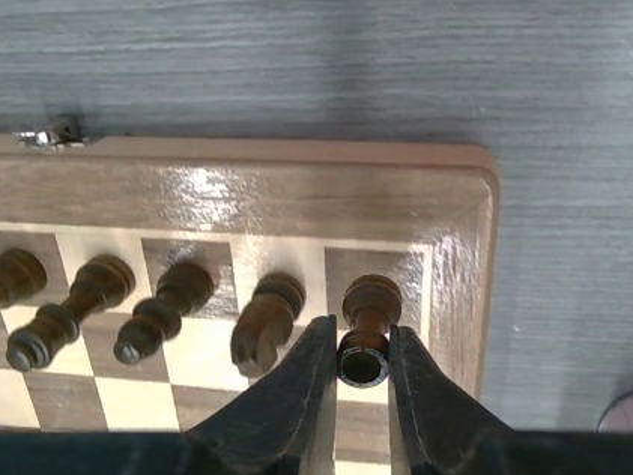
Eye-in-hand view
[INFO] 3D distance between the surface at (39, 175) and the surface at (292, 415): 145 mm.
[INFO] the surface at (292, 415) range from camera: 85 mm.
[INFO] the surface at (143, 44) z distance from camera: 195 mm.
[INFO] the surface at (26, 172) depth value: 196 mm.
